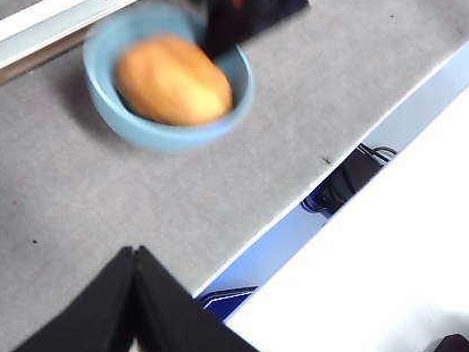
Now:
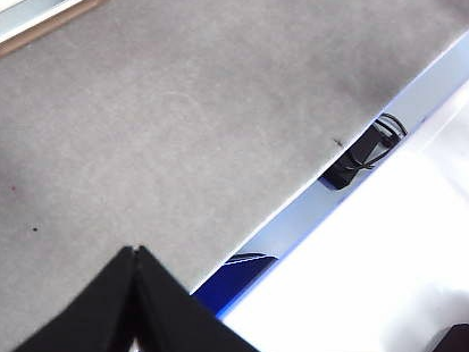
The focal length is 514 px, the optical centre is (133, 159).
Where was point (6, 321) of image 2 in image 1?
[5, 330]
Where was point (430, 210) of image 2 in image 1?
[419, 225]
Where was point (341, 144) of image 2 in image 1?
[329, 162]
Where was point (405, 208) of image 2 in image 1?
[394, 223]
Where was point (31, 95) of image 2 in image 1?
[32, 117]
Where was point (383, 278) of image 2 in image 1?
[374, 291]
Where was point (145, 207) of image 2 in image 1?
[141, 221]
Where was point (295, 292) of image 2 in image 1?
[288, 304]
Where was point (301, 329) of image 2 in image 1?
[294, 340]
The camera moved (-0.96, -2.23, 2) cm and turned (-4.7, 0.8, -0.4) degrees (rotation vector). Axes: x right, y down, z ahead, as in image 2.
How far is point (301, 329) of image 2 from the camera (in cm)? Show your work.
Match in image 1: (294, 340)
Lens distortion: small
Without the rotation = (294, 340) rotated by (4.7, -0.8, 0.4) degrees = (281, 294)
Parallax in y = 294 - 329 = -35 px
Pixels from centre = 294 - 159 = 135 px
Depth = (focal length * move down - pixels from centre * move ahead) / parallax = (514 * (-2.23) - 135 * 2) / (-35) = (-1146.22 - 270) / (-35) = -1416.22 / (-35) = 40.5 cm
